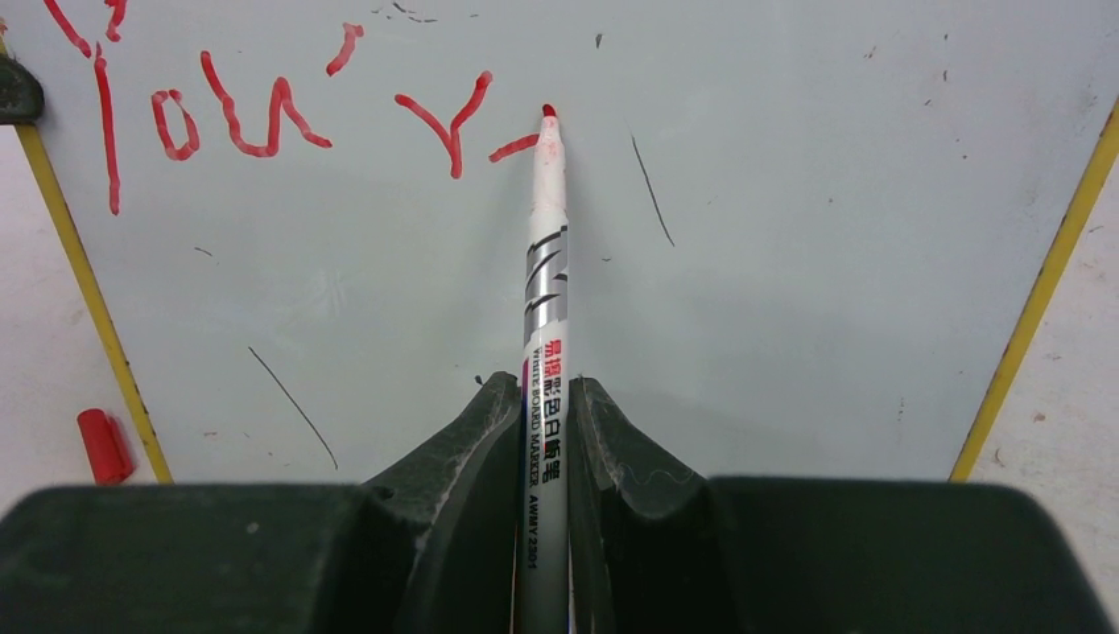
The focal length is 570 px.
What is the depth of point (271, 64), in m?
0.147
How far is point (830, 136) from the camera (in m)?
0.146
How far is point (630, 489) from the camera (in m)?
0.074
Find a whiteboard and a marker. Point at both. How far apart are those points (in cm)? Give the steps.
Whiteboard: at (861, 135), depth ≈ 14.5 cm
Marker: at (541, 531), depth ≈ 10.9 cm
Offset in the image plane ≈ 11.9 cm
Depth offset = 14.5 - 10.9 = 3.6 cm
Total distance = √(offset in the image plane² + depth offset²) = √(11.9² + 3.6²) = 12.4 cm
